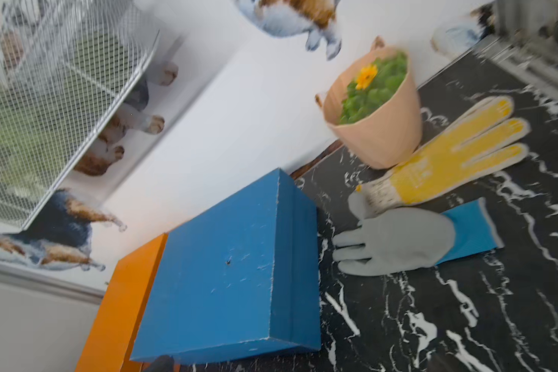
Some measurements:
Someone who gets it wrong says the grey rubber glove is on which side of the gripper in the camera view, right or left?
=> left
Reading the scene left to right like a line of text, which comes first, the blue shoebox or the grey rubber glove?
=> the blue shoebox
